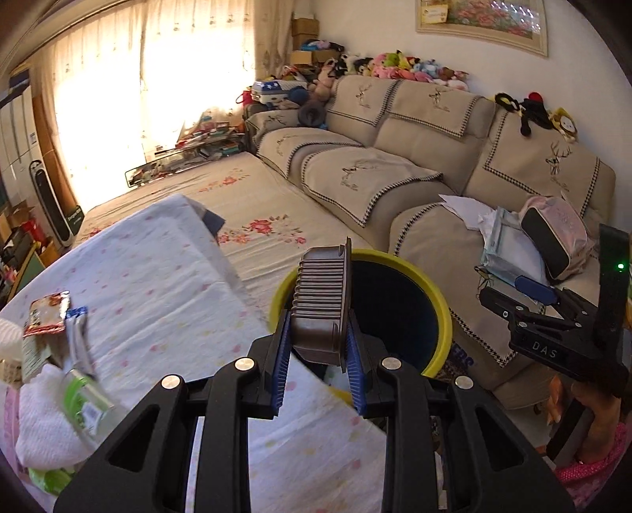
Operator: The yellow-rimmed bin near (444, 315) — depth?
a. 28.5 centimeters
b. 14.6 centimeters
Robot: a.
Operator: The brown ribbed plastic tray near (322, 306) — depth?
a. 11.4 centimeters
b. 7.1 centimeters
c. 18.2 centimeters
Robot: a.
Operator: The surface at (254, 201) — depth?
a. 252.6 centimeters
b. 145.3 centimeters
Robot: b.
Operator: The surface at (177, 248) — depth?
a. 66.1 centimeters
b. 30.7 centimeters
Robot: b.
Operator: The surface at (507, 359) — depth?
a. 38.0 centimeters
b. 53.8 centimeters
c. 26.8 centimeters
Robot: b.
